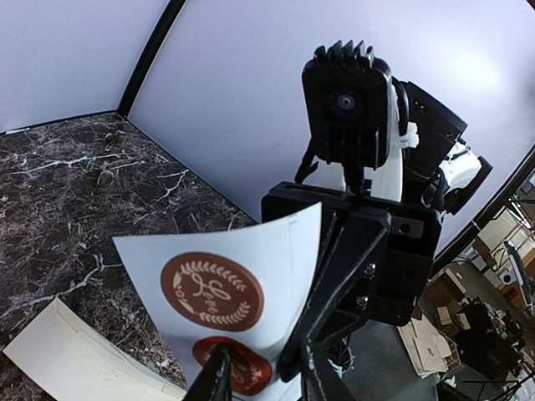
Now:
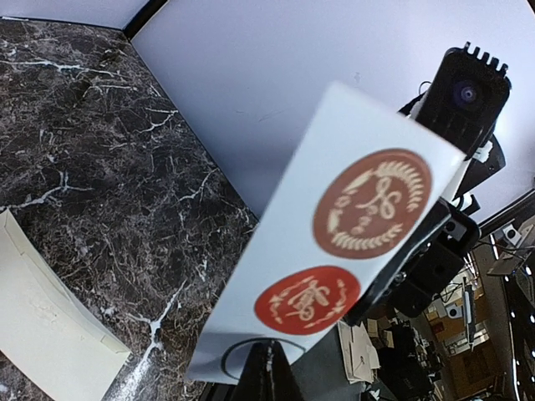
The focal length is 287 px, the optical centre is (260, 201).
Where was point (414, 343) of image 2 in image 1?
[489, 318]
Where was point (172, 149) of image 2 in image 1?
[192, 207]
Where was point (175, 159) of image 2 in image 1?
[197, 215]
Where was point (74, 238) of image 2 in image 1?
[120, 308]
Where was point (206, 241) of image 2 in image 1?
hidden
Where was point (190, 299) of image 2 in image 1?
hidden
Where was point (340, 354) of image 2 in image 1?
[405, 352]
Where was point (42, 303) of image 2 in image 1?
[103, 368]
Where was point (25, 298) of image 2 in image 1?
[87, 367]
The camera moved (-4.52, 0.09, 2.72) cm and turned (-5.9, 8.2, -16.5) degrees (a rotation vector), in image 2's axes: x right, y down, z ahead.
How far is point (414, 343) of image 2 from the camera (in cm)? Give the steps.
Match in image 1: (489, 318)
Lens distortion: too large to triangulate
Estimated depth ≈ 279.6 cm
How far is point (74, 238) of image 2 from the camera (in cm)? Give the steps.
Match in image 1: (120, 308)
Lens distortion: too large to triangulate
Estimated depth ≈ 30.1 cm
